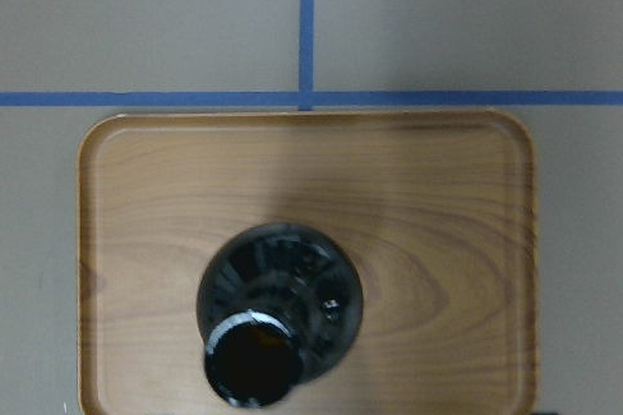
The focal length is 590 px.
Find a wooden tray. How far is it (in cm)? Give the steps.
Position in the image: (421, 193)
Edges: (80, 277), (534, 274)
Apparent span = √((534 - 80)² + (277 - 274)²) = 454 px
Real span ≈ 31.2 cm
Distance = focal length · real span / apparent span = 590 · 31.2 / 454 = 40.5 cm
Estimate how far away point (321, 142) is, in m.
0.41
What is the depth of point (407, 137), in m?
0.41
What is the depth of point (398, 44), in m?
0.41
